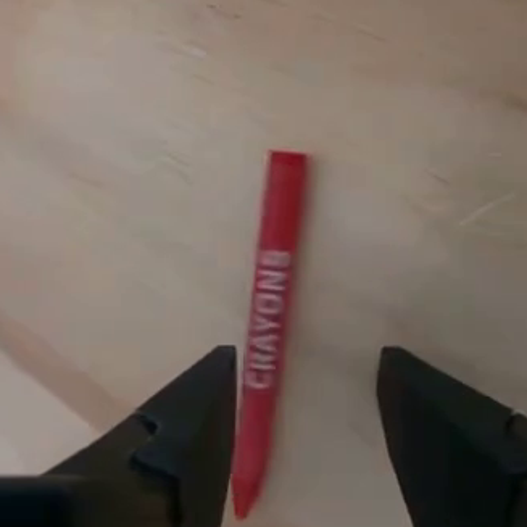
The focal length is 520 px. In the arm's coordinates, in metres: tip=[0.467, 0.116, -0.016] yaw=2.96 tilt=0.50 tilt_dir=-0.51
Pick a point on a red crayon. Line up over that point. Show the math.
Red crayon: at (268, 329)
Where the gripper would land: (316, 367)
Offset right in the image ≈ -0.003 m
Offset up in the image ≈ 0.013 m
Image right, in the arm's axes = (cos(yaw), sin(yaw)) = (cos(2.96), sin(2.96)) = (-0.984, 0.181)
Image up, in the arm's axes = (-sin(yaw), cos(yaw)) = (-0.181, -0.984)
Move = offset right × image right + offset up × image up = -0.003 × (-0.984, 0.181) + 0.013 × (-0.181, -0.984) = (0.001, -0.013) m
New position = tip + move = (0.467, 0.116) + (0.001, -0.013) = (0.468, 0.103) m
Distance to move = √(0.001² + (-0.013)²) = 0.013 m
Lined up before moving (within 0.02 m)? 0.013 < 0.02, so yes
